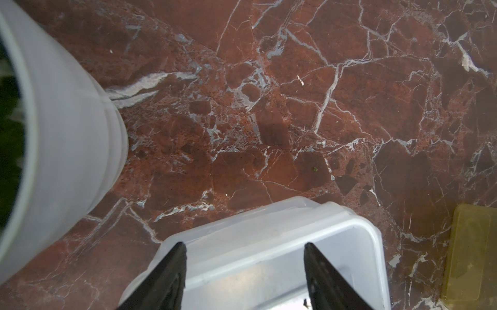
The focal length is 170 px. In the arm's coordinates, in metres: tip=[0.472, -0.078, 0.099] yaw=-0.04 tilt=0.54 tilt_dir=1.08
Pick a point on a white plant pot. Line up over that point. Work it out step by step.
White plant pot: at (75, 130)
Going straight down, the gripper lands at: (226, 208)
Error right in the picture ≈ -0.070 m
Error up in the picture ≈ 0.059 m
Picture right, in the arm's axes = (cos(yaw), sin(yaw)) = (cos(-0.04), sin(-0.04)) = (0.999, -0.040)
Picture up, in the arm's axes = (-sin(yaw), cos(yaw)) = (0.040, 0.999)
Move = error right · picture right + error up · picture up = -0.070 · (0.999, -0.040) + 0.059 · (0.040, 0.999) = (-0.068, 0.062) m
New position = tip + move = (0.472, -0.078) + (-0.068, 0.062) = (0.404, -0.016) m
Length of the move = √((-0.068)² + 0.062²) = 0.092 m
Lined up already (within 0.02 m)? 0.092 ≥ 0.02, so no
